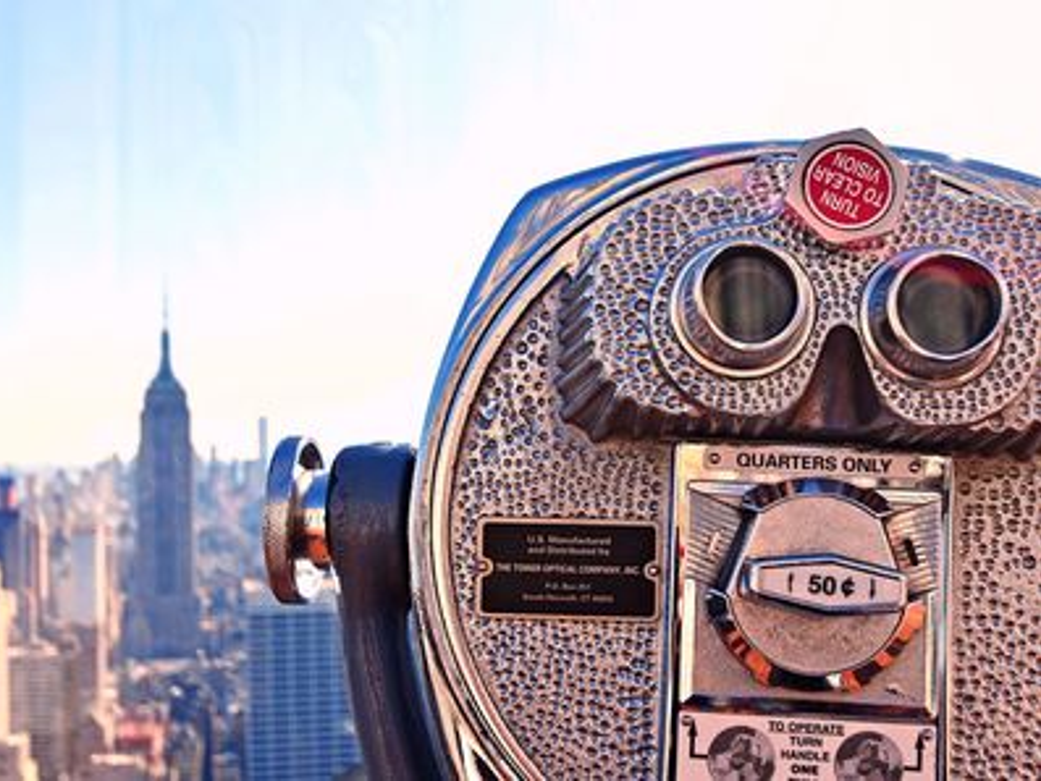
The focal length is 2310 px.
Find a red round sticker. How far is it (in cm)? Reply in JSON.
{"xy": [848, 187], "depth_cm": 79.7}
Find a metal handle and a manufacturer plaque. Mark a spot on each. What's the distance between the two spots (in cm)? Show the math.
Metal handle: pixel (294, 522), depth ≈ 86.1 cm
Manufacturer plaque: pixel (570, 570), depth ≈ 80.4 cm
Gap in the image plane ≈ 9.9 cm
Depth gap = 86.1 - 80.4 = 5.7 cm
Distance = √(gap in the image plane² + depth gap²) = √(9.9² + 5.7²) = 11.4 cm
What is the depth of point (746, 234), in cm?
79.5
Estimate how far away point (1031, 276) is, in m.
0.800
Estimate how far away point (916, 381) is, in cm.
78.7
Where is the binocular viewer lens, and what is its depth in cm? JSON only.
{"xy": [937, 315], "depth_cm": 79.3}
